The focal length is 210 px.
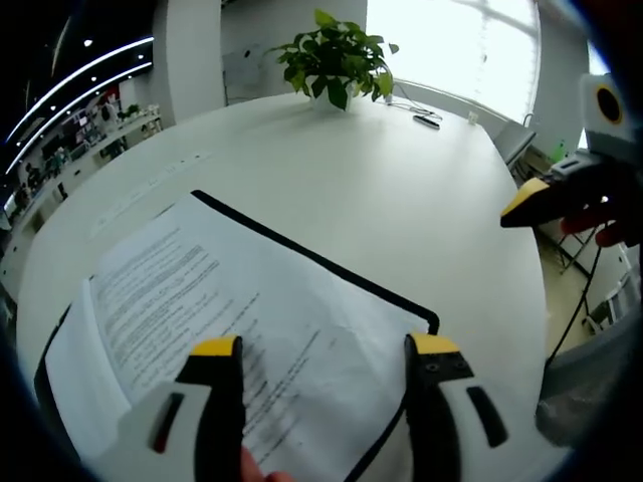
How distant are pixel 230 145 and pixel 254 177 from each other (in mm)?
176

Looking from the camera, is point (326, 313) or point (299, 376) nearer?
point (299, 376)

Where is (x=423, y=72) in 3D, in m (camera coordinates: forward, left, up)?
(1.409, -0.977, 1.661)

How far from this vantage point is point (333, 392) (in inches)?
3.76

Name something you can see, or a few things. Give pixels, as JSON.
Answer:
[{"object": "bright window", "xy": [451, 45]}]

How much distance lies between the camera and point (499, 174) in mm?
378

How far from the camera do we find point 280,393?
9.5 cm

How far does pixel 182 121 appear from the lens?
1.777 meters

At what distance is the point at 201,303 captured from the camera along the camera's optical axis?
0.133 metres

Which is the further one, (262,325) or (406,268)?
(406,268)

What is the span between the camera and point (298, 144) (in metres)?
0.366

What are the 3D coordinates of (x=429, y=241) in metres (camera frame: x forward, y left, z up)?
(0.199, -0.108, 0.000)

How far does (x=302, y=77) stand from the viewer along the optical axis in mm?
476

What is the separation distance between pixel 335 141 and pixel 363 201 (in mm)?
211

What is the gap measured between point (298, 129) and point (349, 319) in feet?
1.472

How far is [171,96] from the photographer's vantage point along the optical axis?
1467 millimetres

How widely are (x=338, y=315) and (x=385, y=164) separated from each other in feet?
0.889

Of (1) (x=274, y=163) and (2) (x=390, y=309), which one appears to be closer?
(2) (x=390, y=309)
